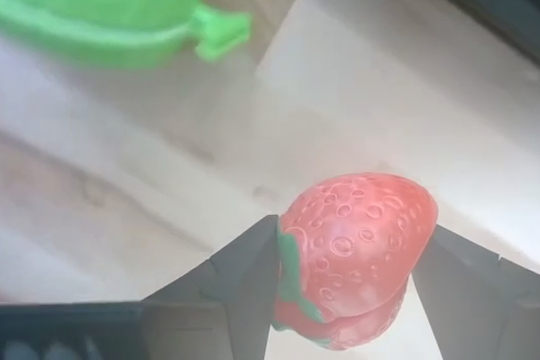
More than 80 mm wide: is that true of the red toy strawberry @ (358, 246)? nope
